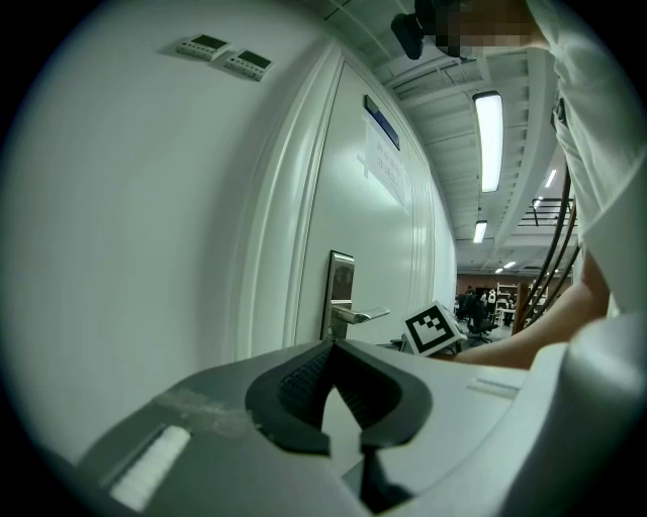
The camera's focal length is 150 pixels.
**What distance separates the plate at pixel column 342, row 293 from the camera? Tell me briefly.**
Maybe 12.6 inches.

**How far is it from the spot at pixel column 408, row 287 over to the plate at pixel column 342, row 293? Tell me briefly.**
It's about 17.5 inches.

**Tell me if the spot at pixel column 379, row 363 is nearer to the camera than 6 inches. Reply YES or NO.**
YES

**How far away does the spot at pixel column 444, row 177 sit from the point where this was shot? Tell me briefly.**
The depth is 56.0 inches.

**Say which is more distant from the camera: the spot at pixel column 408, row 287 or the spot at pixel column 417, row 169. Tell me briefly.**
The more distant is the spot at pixel column 417, row 169.

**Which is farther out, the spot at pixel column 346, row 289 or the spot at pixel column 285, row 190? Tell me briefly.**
The spot at pixel column 346, row 289, I'd say.

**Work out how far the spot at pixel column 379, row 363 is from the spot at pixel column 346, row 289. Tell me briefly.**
Around 10.2 inches, point to point.

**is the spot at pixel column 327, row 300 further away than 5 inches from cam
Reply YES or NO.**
YES

